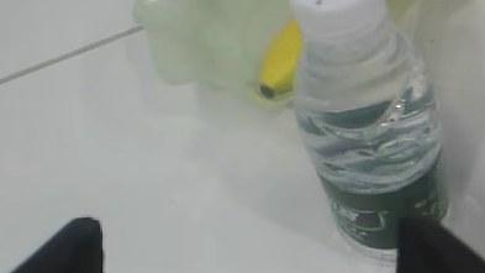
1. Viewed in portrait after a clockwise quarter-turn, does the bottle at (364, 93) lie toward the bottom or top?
Bottom.
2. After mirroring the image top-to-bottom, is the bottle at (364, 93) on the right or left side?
Right.
